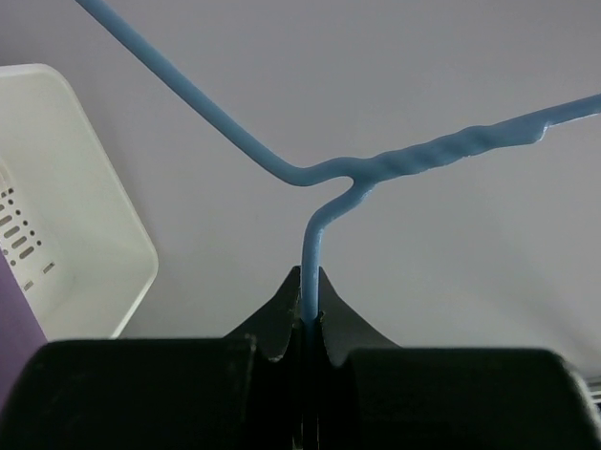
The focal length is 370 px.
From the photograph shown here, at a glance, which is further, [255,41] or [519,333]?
[519,333]

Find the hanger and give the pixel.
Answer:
(310, 253)

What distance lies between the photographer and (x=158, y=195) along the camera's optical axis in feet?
2.042

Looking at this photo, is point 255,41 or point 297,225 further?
point 297,225

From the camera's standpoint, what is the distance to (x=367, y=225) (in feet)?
1.957

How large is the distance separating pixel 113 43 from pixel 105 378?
637mm

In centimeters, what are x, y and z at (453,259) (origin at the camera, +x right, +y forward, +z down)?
(24.8, 60.1, 5.6)

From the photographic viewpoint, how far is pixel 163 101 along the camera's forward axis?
568 millimetres

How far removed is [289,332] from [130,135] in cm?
59.7

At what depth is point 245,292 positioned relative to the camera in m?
0.672

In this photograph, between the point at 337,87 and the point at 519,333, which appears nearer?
the point at 337,87

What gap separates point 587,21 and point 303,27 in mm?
359

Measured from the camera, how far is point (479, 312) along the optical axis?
633mm

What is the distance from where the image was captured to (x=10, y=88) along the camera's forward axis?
47.2cm

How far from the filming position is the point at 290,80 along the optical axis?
0.533 meters

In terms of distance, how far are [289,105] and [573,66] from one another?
381mm

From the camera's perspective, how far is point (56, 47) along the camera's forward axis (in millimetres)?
553

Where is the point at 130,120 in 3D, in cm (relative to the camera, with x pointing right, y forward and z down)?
(-26.6, 58.2, -16.3)
